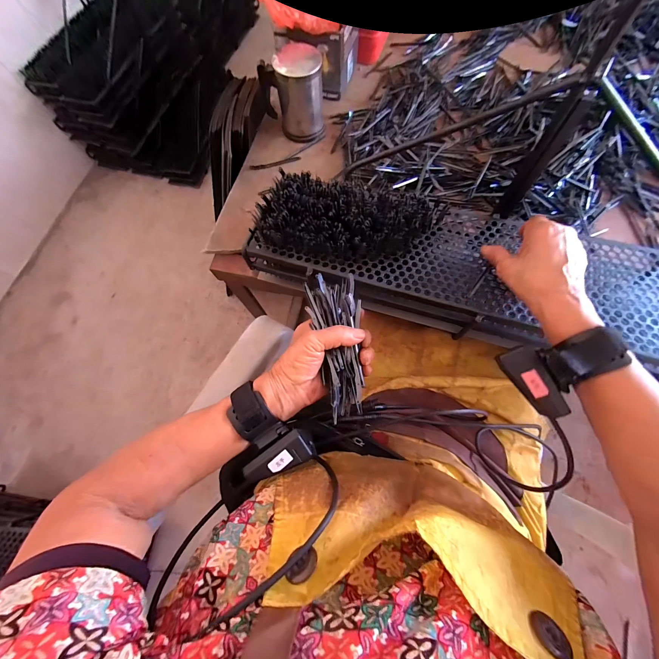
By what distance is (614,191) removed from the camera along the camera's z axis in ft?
1.597

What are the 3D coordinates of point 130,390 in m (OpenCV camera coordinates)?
(-0.660, 0.203, 0.946)

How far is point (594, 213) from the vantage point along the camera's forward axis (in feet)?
1.482

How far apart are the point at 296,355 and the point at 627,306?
36.5 centimetres

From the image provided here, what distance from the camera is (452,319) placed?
355 mm

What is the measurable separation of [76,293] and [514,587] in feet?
4.586

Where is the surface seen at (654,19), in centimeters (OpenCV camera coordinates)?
(66.3, -63.4, 58.2)

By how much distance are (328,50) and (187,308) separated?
85.3 centimetres

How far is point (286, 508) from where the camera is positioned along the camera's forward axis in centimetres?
24.4

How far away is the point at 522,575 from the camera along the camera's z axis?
21.0 centimetres

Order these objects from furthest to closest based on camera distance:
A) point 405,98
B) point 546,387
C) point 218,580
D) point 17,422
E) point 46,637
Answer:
point 17,422, point 405,98, point 546,387, point 218,580, point 46,637

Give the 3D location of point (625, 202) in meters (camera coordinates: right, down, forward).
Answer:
(0.502, -0.216, 0.484)

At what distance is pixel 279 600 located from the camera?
18.0cm

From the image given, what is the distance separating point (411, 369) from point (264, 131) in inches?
20.61

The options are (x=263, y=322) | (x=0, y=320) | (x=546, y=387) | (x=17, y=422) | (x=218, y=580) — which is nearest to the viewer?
(x=218, y=580)

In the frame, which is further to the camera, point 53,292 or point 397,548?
point 53,292

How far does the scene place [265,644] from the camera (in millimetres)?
150

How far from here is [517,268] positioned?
0.926 feet

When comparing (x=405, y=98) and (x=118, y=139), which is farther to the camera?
(x=118, y=139)

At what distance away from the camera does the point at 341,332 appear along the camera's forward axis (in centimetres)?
27.9

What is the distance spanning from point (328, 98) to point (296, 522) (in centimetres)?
71.0

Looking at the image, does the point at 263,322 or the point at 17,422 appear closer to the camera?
the point at 263,322

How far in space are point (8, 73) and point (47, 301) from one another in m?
0.722
